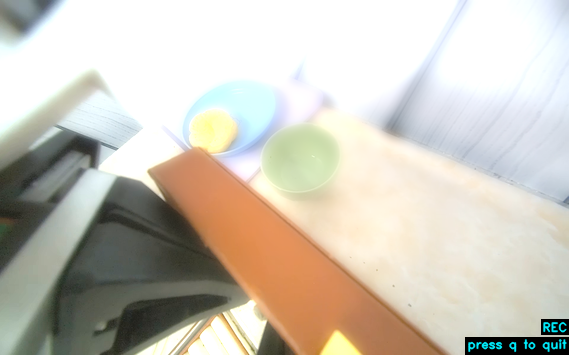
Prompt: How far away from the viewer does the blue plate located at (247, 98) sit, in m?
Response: 0.434

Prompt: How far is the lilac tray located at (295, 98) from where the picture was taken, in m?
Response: 0.407

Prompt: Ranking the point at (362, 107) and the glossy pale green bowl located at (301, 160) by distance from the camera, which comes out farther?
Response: point at (362, 107)

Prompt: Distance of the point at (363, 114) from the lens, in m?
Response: 0.375

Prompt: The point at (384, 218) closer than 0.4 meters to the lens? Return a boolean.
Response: True

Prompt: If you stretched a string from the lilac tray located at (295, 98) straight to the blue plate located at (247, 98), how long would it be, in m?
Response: 0.107

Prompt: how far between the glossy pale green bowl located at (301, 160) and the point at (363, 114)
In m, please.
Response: 0.165

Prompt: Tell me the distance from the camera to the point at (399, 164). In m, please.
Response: 0.304

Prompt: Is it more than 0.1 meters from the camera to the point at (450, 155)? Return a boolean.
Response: True

